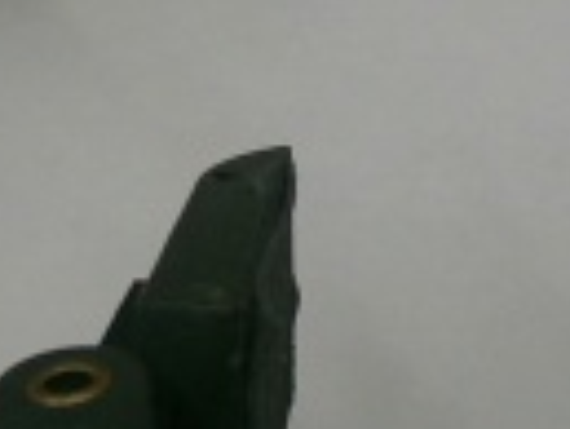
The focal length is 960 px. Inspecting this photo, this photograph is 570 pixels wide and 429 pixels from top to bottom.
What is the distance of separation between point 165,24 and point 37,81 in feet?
0.106

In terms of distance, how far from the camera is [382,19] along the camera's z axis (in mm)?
223

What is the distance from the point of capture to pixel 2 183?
0.197 meters

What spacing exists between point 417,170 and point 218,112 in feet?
0.147

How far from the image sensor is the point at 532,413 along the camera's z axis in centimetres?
15.8

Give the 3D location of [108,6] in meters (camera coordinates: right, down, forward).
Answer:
(-0.041, -0.050, 0.231)

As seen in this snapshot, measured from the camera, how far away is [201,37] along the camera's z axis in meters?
0.223

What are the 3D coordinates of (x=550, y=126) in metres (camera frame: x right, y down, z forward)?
(0.056, -0.019, 0.198)

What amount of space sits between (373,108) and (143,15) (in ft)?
0.203

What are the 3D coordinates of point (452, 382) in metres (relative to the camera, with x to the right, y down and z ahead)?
(0.029, 0.028, 0.163)

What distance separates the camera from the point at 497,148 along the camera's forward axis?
19.6 centimetres

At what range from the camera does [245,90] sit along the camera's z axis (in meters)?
0.211

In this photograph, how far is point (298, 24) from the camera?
0.735 feet

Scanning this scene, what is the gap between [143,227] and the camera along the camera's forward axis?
18.8 cm

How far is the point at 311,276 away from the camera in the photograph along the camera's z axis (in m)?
0.178
